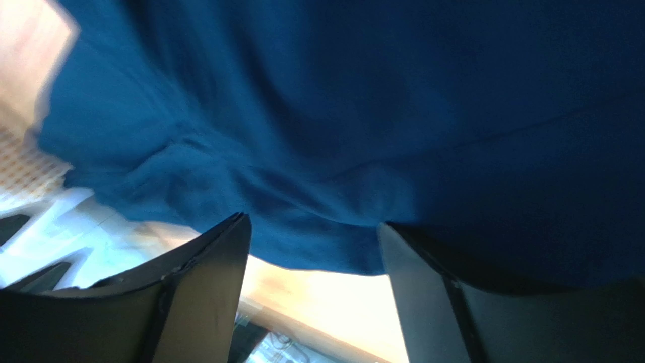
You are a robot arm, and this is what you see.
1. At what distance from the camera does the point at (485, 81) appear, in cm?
roughly 8 centimetres
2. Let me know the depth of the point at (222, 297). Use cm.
roughly 11 centimetres
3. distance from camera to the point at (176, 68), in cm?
roughly 15 centimetres
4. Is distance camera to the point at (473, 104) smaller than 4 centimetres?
no
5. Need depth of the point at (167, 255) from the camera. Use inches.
roughly 4 inches
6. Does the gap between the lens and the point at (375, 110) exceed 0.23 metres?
no
